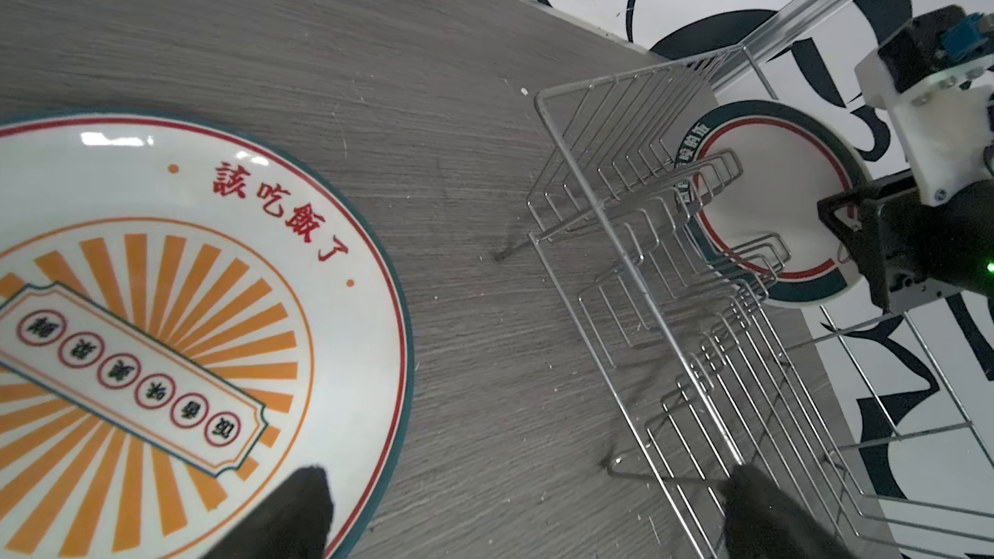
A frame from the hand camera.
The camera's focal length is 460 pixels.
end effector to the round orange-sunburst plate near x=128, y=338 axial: 87mm
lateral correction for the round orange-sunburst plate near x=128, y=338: left
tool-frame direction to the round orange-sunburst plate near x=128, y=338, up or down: down
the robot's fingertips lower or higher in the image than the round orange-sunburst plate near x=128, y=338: lower
